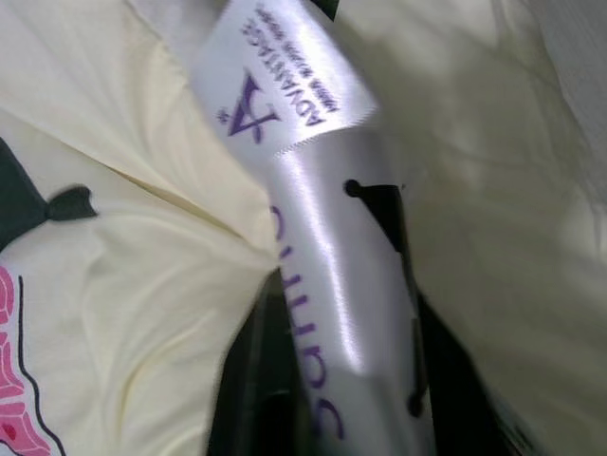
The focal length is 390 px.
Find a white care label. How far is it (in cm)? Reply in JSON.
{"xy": [275, 85], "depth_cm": 7.0}
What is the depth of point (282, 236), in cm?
6.8
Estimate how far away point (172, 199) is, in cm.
11.7
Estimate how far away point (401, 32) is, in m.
0.151
